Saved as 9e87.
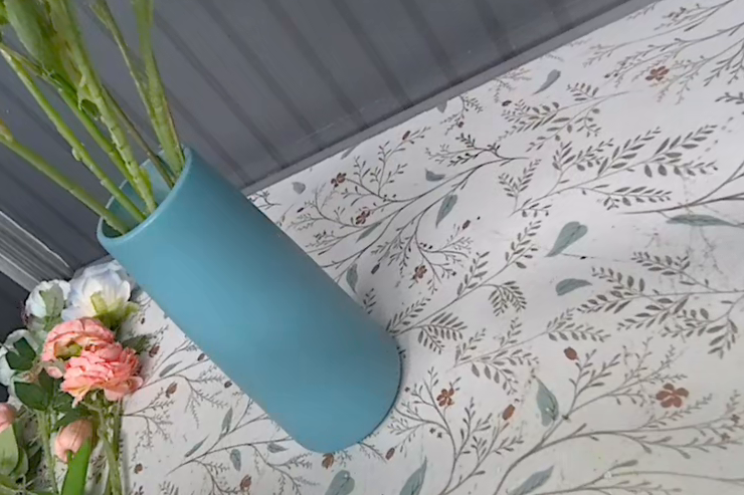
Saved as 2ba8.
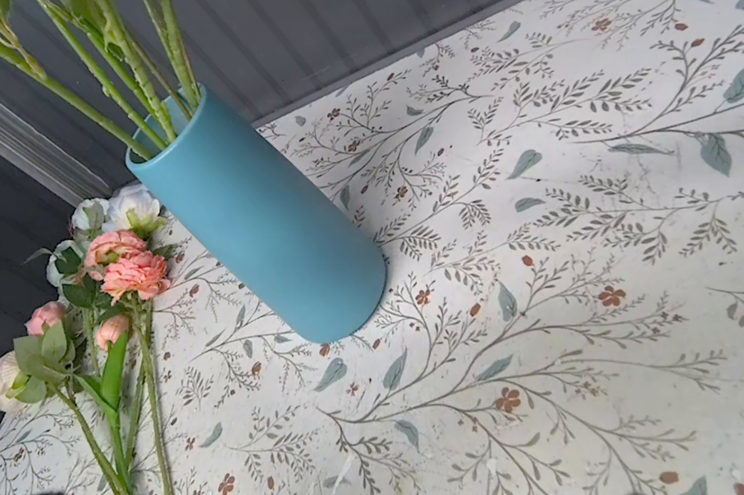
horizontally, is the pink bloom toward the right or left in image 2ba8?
Left.
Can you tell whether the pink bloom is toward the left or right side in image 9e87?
Left.
